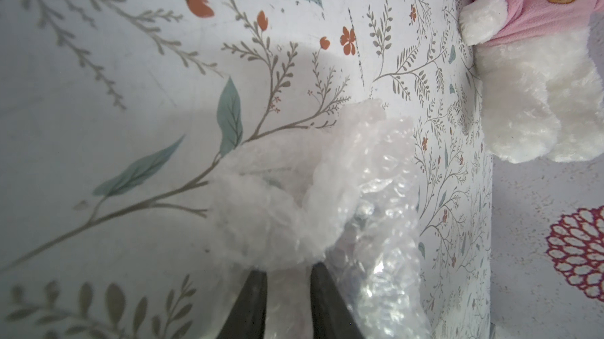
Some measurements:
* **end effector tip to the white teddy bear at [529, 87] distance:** 36.7 cm
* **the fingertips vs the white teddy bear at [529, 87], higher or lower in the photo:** lower
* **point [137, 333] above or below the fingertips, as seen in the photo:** below
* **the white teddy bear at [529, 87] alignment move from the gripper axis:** right: 29.5 cm / up: 2.5 cm
